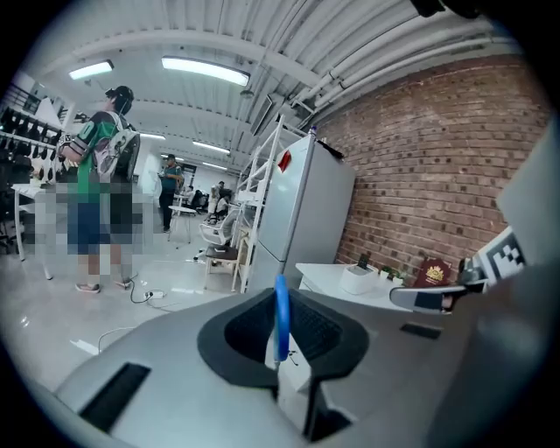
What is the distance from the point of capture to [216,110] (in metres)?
2.319

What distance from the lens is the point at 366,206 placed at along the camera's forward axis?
0.962 m

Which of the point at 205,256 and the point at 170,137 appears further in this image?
the point at 170,137

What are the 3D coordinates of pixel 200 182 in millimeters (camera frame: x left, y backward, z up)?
(2644, -3993, 1400)

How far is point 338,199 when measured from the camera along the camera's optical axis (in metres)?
0.964

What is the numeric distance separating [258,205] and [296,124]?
1.803 metres

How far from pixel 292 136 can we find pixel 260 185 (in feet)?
2.228

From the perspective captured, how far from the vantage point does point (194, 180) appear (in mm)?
3889

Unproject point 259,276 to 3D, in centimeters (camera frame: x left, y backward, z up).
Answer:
(17.1, -109.9, -45.6)

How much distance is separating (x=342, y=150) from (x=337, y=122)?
52.3cm

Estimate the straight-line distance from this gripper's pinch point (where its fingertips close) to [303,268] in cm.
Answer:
59.3

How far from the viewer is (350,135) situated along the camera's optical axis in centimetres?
117.2

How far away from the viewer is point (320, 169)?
84.0 centimetres

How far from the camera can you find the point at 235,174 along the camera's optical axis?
14.183 feet

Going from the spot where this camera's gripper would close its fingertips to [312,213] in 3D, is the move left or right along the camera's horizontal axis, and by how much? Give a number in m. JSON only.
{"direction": "right", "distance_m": 0.220}

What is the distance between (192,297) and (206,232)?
951mm

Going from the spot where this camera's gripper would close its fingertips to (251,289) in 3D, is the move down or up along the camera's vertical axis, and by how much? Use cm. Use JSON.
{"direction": "down", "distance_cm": 59.8}

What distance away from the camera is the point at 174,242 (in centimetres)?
209.3

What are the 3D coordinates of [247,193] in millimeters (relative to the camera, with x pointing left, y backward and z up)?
(495, -1993, 465)

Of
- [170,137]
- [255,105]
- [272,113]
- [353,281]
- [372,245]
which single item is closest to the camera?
[353,281]

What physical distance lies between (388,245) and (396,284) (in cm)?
27.4

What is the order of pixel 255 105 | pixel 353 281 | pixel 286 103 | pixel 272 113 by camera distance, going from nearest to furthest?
pixel 353 281 → pixel 286 103 → pixel 272 113 → pixel 255 105

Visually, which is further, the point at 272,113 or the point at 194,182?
the point at 194,182

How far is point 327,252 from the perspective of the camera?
1.024m

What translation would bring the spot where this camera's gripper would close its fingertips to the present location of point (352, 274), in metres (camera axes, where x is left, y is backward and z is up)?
(-0.285, -0.363, -0.150)

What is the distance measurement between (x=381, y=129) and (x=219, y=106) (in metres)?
3.104

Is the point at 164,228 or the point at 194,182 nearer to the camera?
the point at 164,228
